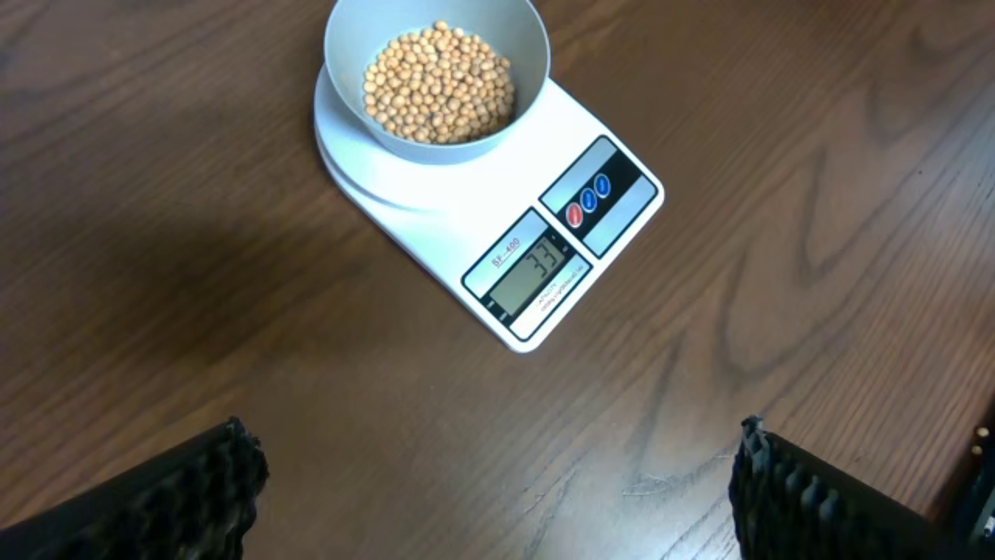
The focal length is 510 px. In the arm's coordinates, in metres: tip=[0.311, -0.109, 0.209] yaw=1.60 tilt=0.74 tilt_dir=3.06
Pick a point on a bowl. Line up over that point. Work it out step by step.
Bowl: at (345, 63)
Going straight down, the gripper lands at: (460, 435)
Offset right in the picture ≈ -0.070 m
Offset up in the picture ≈ 0.198 m
Picture right, in the arm's axes = (cos(yaw), sin(yaw)) = (cos(1.60), sin(1.60)) = (-0.029, 1.000)
Picture up, in the arm's axes = (-sin(yaw), cos(yaw)) = (-1.000, -0.029)
Move = offset right · picture right + offset up · picture up = -0.070 · (-0.029, 1.000) + 0.198 · (-1.000, -0.029) = (-0.196, -0.076) m
Goal = tip + move = (0.311, -0.109) + (-0.196, -0.076) = (0.115, -0.185) m
Distance to move = √((-0.196)² + (-0.076)²) = 0.210 m
Lined up before the move (within 0.02 m)? 0.210 ≥ 0.02, so no
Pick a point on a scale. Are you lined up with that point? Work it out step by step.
Scale: at (513, 185)
Going straight down, the gripper lands at: (460, 435)
Offset right in the picture ≈ 0.029 m
Offset up in the picture ≈ 0.153 m
Picture right, in the arm's axes = (cos(yaw), sin(yaw)) = (cos(1.60), sin(1.60)) = (-0.029, 1.000)
Picture up, in the arm's axes = (-sin(yaw), cos(yaw)) = (-1.000, -0.029)
Move = offset right · picture right + offset up · picture up = 0.029 · (-0.029, 1.000) + 0.153 · (-1.000, -0.029) = (-0.154, 0.025) m
Goal = tip + move = (0.311, -0.109) + (-0.154, 0.025) = (0.157, -0.084) m
Distance to move = √((-0.154)² + 0.025²) = 0.156 m
Lined up (within 0.02 m)? 0.156 ≥ 0.02, so no
